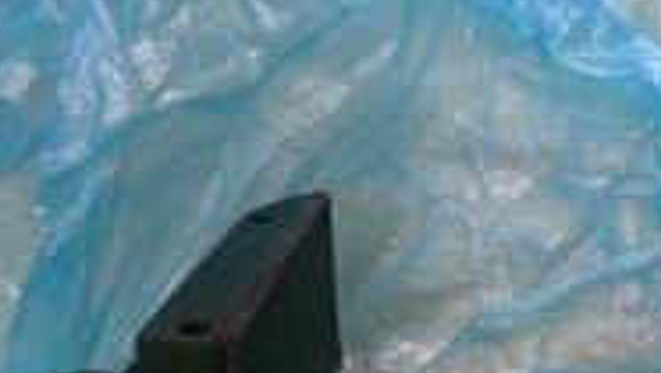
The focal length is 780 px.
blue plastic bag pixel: (545, 40)
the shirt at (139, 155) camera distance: Shirt not found.
